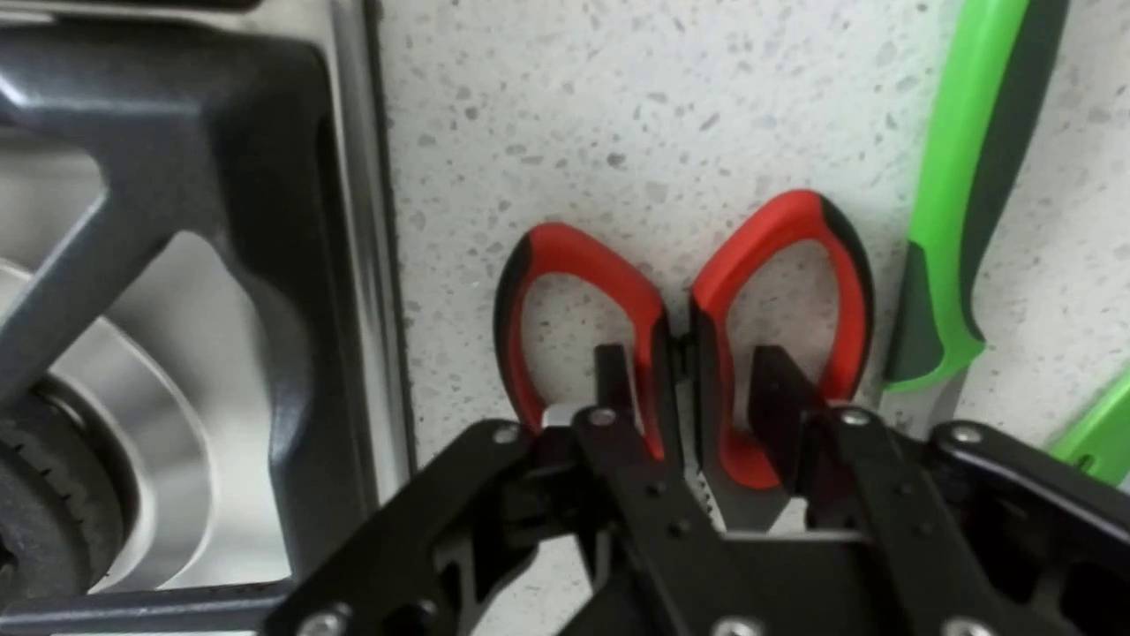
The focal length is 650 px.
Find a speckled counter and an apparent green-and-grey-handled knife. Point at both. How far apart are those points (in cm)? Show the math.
Speckled counter: at (565, 105), depth ≈ 14.3 cm
Apparent green-and-grey-handled knife: at (948, 221), depth ≈ 14.3 cm
Gap across the image ≈ 8.8 cm
Depth gap = 14.3 - 14.3 = 0.0 cm
Straight-line distance = √(gap across the image² + depth gap²) = √(8.8² + 0.0²) = 8.8 cm
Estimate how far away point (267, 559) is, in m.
0.239
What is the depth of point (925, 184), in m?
0.144
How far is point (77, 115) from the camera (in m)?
0.102
